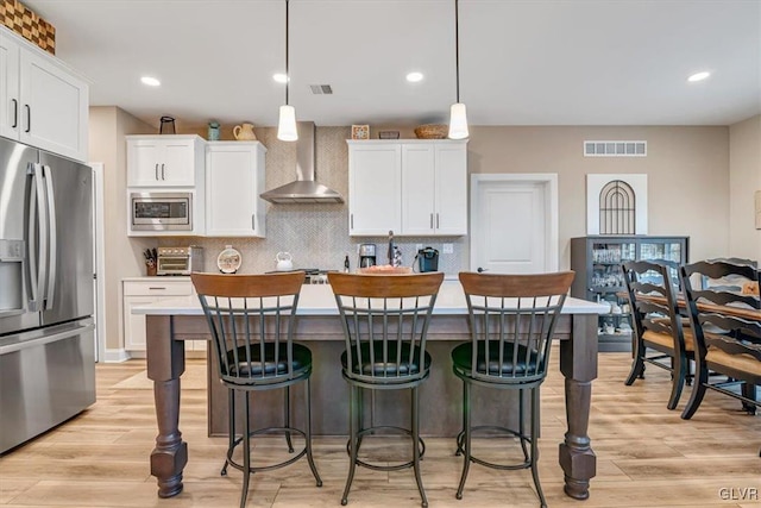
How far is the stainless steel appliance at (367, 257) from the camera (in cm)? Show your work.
Edges: (367, 243), (367, 267)
True span ≈ 27.6 cm
Apparent span = 267 - 243 = 24 px
Focal length ≈ 380 px
Depth = focal length · true span / apparent span = 380 · 27.6 / 24 = 437.0 cm
